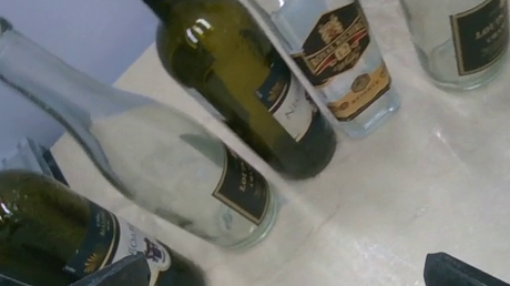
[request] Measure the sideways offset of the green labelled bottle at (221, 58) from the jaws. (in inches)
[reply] left: 1.7
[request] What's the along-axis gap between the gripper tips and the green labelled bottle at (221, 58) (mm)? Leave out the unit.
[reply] 195
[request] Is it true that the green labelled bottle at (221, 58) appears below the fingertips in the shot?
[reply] no
